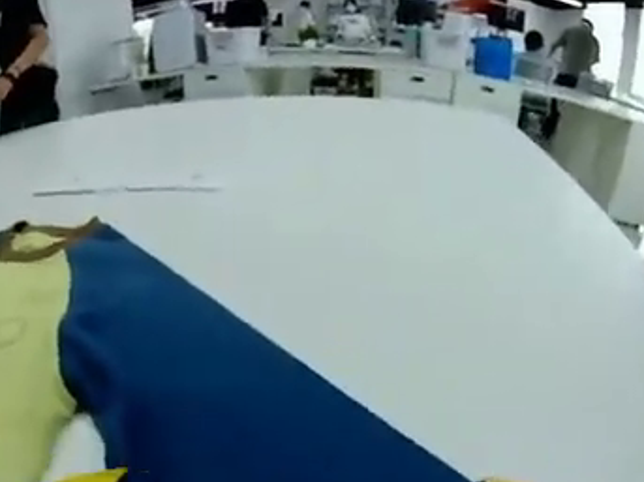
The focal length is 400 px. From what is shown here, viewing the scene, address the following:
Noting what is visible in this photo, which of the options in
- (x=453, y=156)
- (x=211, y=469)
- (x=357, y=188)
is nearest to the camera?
(x=211, y=469)

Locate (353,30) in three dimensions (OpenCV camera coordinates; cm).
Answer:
(46.3, -288.0, 487.7)

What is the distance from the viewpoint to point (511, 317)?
0.237 metres

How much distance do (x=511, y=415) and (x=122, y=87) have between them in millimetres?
3203

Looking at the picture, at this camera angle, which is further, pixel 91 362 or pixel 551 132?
pixel 551 132

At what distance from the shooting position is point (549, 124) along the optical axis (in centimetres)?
320.9

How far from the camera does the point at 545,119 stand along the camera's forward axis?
3.221 meters

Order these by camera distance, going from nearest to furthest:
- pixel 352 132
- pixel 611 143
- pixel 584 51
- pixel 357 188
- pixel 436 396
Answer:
1. pixel 436 396
2. pixel 357 188
3. pixel 352 132
4. pixel 611 143
5. pixel 584 51

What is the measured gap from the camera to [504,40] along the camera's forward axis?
1934mm

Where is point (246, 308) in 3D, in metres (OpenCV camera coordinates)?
(-0.047, 0.042, 0.243)

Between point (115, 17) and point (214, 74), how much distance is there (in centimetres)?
128.9

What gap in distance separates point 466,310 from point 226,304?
0.508ft

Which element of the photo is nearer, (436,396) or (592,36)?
(436,396)

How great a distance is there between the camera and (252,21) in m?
3.832

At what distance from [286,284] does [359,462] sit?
138 millimetres

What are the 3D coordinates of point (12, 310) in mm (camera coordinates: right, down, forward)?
(-231, 44, 228)

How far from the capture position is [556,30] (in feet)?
14.297

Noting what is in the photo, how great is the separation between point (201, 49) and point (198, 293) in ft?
7.876

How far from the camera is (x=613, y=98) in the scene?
2974mm

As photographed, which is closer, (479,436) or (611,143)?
(479,436)

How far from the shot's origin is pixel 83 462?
140 mm

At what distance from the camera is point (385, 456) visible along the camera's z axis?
0.153 metres

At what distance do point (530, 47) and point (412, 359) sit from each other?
12.704ft
